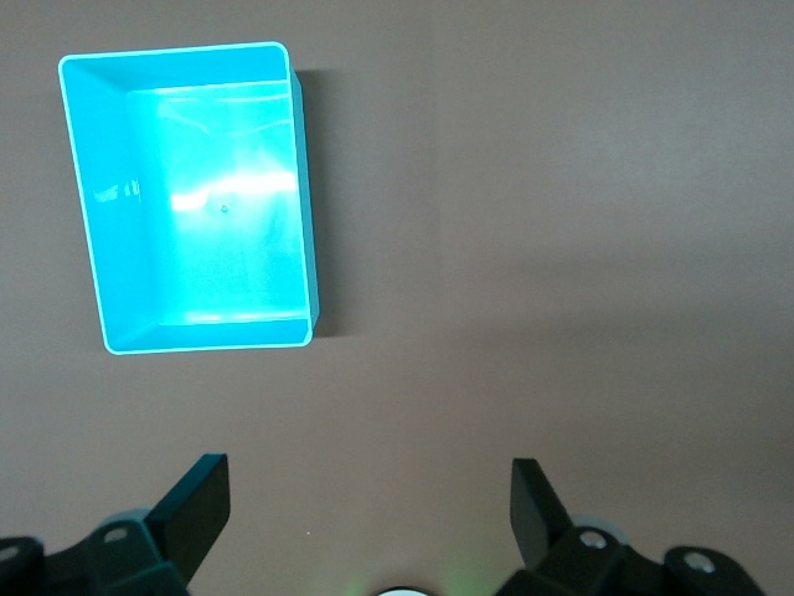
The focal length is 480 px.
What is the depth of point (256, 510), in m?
0.693
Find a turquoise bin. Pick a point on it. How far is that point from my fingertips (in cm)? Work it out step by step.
Where the fingertips would meet: at (370, 485), depth: about 16.4 cm
Turquoise bin: at (189, 139), depth: about 60.0 cm
Forward = object depth - fingertip depth = 60.0 - 16.4 = 43.6 cm
Right of the fingertips: about -25.5 cm
Down from the fingertips: about -26.8 cm
Straight-line distance = sqrt(forward^2 + right^2 + down^2) = sqrt(43.6^2 + (-25.5)^2 + (-26.8)^2) = 57.2 cm
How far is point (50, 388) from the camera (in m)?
0.662
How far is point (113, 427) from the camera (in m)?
0.672
